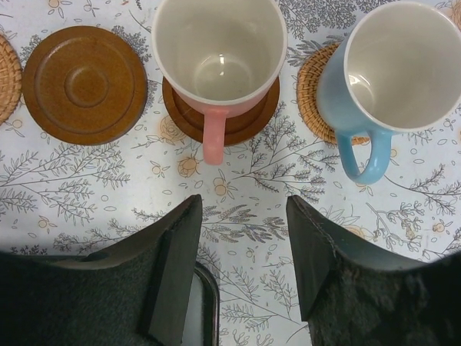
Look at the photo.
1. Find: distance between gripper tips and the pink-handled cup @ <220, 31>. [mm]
Around 154 millimeters, I'd say.
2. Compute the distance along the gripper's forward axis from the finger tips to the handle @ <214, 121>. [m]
Estimated 0.062 meters.
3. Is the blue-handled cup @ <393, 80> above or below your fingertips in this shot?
The blue-handled cup @ <393, 80> appears above the fingertips in the shot.
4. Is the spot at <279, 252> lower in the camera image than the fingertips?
Yes.
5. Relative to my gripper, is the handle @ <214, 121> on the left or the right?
Easy: left.
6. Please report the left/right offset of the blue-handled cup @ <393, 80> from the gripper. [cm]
12.6 centimeters right or so.
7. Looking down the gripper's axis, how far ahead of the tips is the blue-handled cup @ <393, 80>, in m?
About 0.137 meters.
